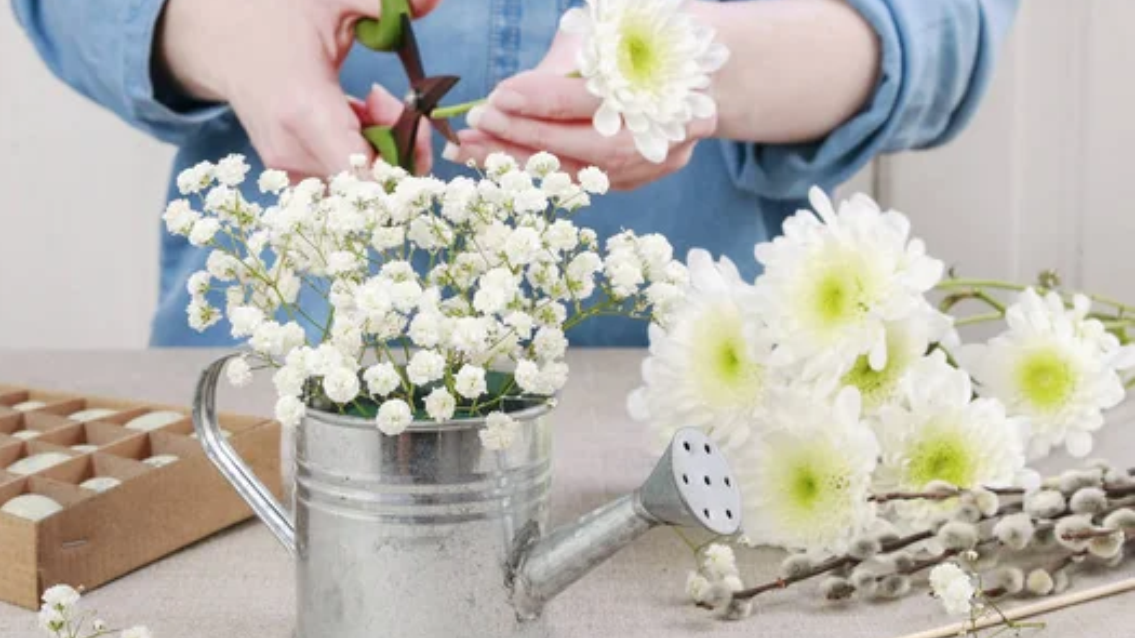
[INFO] the pussy willow branch near (928,535) depth: 98.7 cm
[INFO] nearer item, the scissors vs the metal watering can: the metal watering can
[INFO] camera range to the baby's breath bouquet near (411,284): 86.8 cm
[INFO] distance camera to the point at (958,78): 140.6 cm
